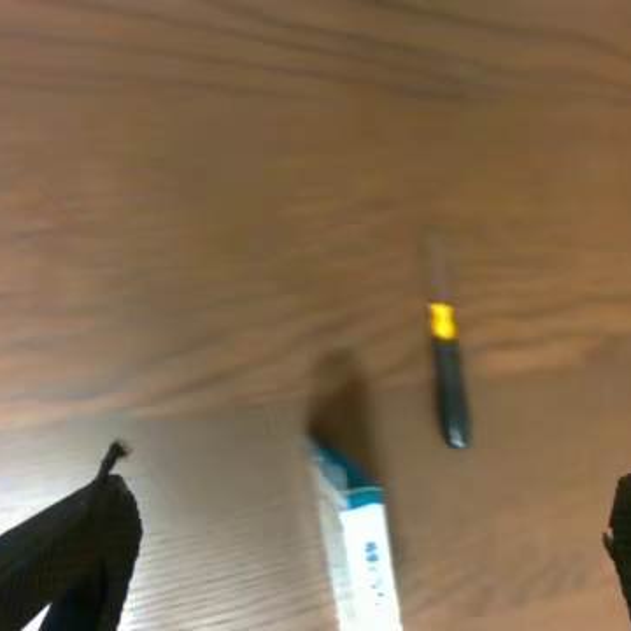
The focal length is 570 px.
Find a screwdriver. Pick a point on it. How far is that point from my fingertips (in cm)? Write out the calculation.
Where the fingertips would meet: at (368, 521), depth ≈ 9.5 cm
Screwdriver: at (442, 321), depth ≈ 38.5 cm
Ahead = object depth − fingertip depth = 38.5 − 9.5 = 29.0 cm
Right of the fingertips ≈ 4.9 cm
Down from the fingertips ≈ -2.9 cm
Distance = √(ahead² + right² + down²) = √(29.0² + 4.9² + (-2.9)²) = 29.6 cm
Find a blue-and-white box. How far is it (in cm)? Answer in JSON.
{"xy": [349, 496], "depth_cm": 30.2}
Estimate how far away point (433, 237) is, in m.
0.39
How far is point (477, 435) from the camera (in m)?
0.41
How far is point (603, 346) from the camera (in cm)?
43.5
